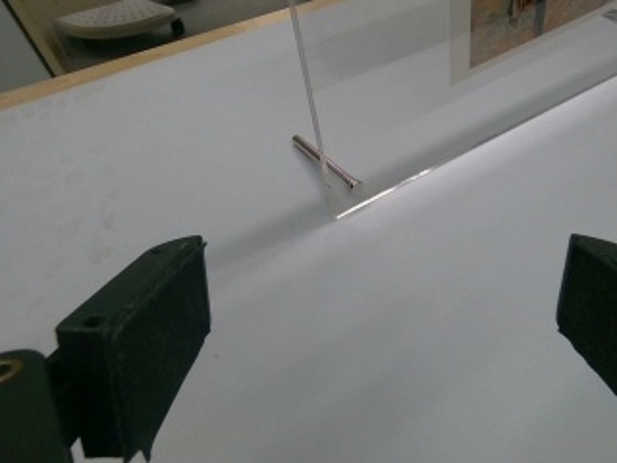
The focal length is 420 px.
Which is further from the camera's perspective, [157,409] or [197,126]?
[197,126]

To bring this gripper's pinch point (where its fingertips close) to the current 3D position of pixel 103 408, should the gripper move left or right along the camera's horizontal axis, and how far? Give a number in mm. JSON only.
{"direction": "left", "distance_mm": 49}

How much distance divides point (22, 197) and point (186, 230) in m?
0.11

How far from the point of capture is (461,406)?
158 millimetres

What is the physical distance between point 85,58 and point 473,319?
6.132 feet

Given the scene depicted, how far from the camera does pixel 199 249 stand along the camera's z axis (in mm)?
94

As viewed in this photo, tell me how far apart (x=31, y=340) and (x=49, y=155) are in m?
0.14

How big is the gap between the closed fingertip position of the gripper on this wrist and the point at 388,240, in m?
0.10

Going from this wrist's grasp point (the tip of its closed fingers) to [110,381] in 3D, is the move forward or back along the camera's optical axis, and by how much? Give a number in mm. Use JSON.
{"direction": "back", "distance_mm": 48}

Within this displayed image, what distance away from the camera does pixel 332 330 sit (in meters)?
0.18

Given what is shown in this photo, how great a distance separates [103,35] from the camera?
1.62 m

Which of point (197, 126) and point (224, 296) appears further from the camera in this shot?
point (197, 126)

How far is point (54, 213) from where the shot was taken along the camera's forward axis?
0.816 feet

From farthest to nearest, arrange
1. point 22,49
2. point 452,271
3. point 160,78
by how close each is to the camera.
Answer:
1. point 22,49
2. point 160,78
3. point 452,271

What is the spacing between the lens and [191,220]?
23.5 centimetres

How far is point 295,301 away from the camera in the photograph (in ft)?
0.64

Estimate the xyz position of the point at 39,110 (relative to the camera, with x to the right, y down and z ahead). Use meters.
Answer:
(-0.197, -0.089, 0.320)

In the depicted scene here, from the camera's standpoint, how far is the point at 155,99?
0.32 metres

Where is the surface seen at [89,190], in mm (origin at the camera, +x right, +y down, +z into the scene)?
(-130, -25, 259)

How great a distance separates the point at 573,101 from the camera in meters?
0.27

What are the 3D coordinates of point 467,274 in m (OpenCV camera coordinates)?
(0.076, 0.021, 0.194)

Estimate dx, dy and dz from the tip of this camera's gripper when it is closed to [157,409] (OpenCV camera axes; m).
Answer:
(-0.044, 0.024, -0.038)

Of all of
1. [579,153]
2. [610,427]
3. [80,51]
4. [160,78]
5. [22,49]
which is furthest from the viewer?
[80,51]

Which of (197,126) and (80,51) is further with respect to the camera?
(80,51)

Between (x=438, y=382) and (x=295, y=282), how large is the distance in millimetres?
78

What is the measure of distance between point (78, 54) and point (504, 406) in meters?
1.96

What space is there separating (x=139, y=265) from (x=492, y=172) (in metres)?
0.21
